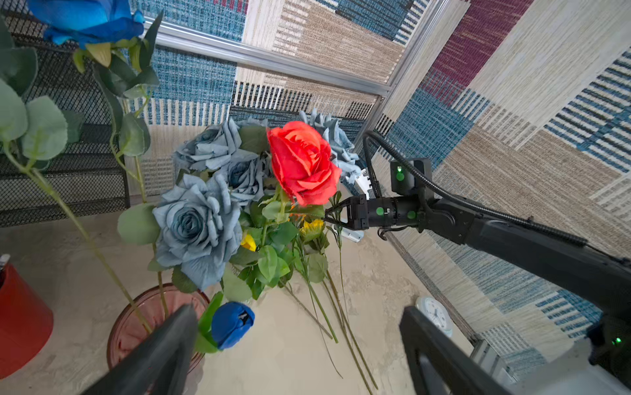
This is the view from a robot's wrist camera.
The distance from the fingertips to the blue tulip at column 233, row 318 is 123 mm.
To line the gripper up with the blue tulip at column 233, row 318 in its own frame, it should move 62 mm left and 88 mm down.
